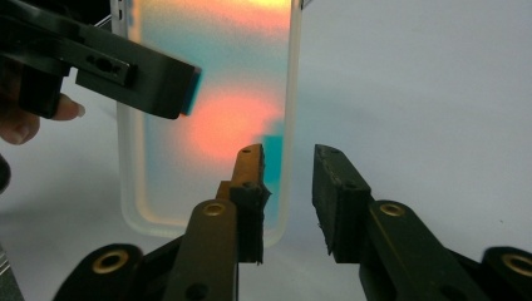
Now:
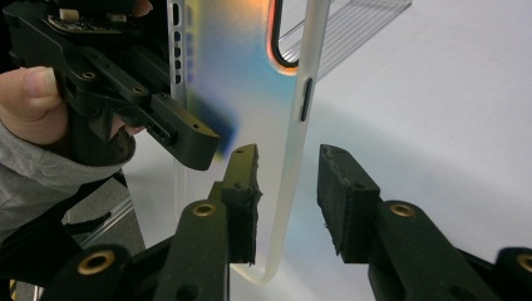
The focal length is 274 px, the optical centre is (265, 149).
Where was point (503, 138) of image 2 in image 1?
[448, 104]
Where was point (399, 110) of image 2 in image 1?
[341, 87]
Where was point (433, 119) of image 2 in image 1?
[378, 92]
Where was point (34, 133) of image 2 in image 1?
out of view
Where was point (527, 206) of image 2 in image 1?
[488, 168]
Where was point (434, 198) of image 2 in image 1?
[400, 175]
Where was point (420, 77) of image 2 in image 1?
[355, 51]
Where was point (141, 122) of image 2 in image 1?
moved
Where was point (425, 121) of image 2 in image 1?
[371, 94]
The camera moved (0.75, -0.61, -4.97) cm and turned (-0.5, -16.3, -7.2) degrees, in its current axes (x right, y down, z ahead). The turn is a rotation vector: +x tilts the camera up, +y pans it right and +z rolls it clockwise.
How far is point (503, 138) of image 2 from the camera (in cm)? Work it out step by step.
In image 1: (448, 104)
Lens distortion: small
With the camera's turn undone = (448, 104) rotated by (0.5, 16.3, 7.2) degrees = (599, 124)
Disparity in x = 599 − 503 = 96 px
Pixels from centre = 599 − 265 = 334 px
Depth = (focal length × move right − pixels from centre × move ahead) / disparity = (274 × 0.75 − 334 × (-4.97)) / 96 = (205.5 − (-1659.98)) / 96 = 1865.48 / 96 = 19.4 cm
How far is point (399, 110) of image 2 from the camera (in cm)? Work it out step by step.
In image 1: (341, 87)
Lens distortion: small
With the camera's turn undone = (341, 87) rotated by (0.5, 16.3, 7.2) degrees = (444, 92)
Disparity in x = 444 − 399 = 45 px
Pixels from centre = 444 − 265 = 179 px
Depth = (focal length × move right − pixels from centre × move ahead) / disparity = (274 × 0.75 − 179 × (-4.97)) / 45 = (205.5 − (-889.63)) / 45 = 1095.13 / 45 = 24.3 cm
